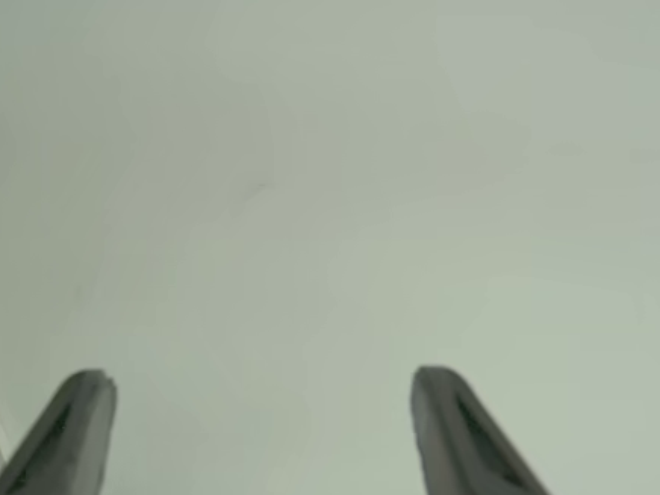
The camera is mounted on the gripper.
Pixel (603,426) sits 26 inches from the camera.
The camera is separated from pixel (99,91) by 22 inches.
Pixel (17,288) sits 25 inches from the camera.
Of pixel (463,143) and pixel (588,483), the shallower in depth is pixel (463,143).
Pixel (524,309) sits 24 inches from the camera.
